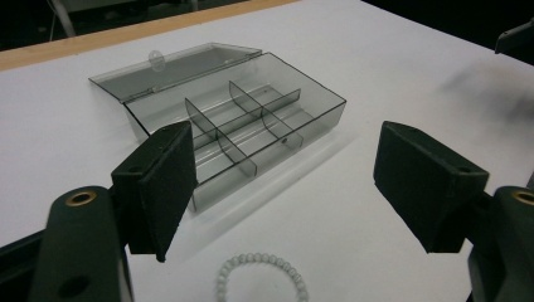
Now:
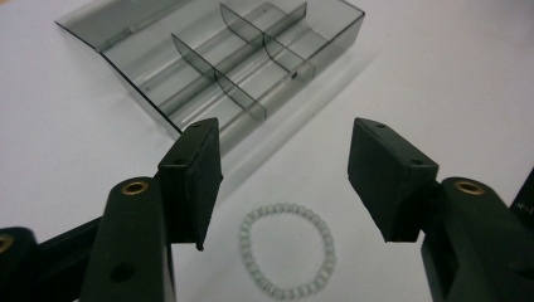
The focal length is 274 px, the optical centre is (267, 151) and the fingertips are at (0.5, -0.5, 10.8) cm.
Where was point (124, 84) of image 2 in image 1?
[135, 133]
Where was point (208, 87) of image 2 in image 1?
[208, 144]
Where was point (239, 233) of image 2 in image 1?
[217, 278]
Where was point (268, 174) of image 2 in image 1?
[252, 225]
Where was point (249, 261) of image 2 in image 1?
out of view
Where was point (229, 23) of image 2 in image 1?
[235, 97]
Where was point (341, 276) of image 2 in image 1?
out of view
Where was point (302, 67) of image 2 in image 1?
[291, 135]
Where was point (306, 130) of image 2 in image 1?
[291, 190]
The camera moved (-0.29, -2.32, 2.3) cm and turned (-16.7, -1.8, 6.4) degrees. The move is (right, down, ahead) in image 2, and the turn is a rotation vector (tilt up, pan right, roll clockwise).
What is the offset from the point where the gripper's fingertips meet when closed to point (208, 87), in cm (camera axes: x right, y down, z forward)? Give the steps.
Match in image 1: (208, 144)
Lens distortion: small
With the camera's turn undone = (208, 144) rotated by (16.7, 1.8, -6.4) degrees = (209, 68)
Parallax in y = 68 - 87 = -19 px
Pixels from centre = 68 - 151 = -83 px
Depth = (focal length * move down - pixels from centre * move ahead) / parallax = (274 * (-2.32) - (-83) * 2.3) / (-19) = (-635.68 - (-190.9)) / (-19) = -444.78 / (-19) = 23.4 cm
Right of the camera = (x - centre x) * depth / focal length = (208 - 267) * 23.4 / 274 = -5.0 cm
Down from the camera = (y - centre y) * depth / focal length = (87 - 151) * 23.4 / 274 = -5.5 cm
Offset = (right, down, depth) - fingertips = (-5.0, -5.5, 23.4) - (0.5, -0.5, 10.8) = (-5.5, -5.0, 12.6) cm
Would closing now pinch that exact spot? no
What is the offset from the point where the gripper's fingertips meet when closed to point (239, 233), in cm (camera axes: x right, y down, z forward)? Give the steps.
Match in image 1: (217, 278)
Lens distortion: small
With the camera's turn undone = (217, 278) rotated by (16.7, 1.8, -6.4) degrees = (239, 194)
Parallax in y = 194 - 233 = -39 px
Pixels from centre = 194 - 151 = 43 px
Depth = (focal length * move down - pixels from centre * move ahead) / parallax = (274 * (-2.32) - 43 * 2.3) / (-39) = (-635.68 - 98.9) / (-39) = -734.58 / (-39) = 18.8 cm
Right of the camera = (x - centre x) * depth / focal length = (239 - 267) * 18.8 / 274 = -1.9 cm
Down from the camera = (y - centre y) * depth / focal length = (233 - 151) * 18.8 / 274 = 5.6 cm
Offset = (right, down, depth) - fingertips = (-1.9, 5.6, 18.8) - (0.5, -0.5, 10.8) = (-2.4, 6.1, 8.0) cm
Would closing now pinch that exact spot? no
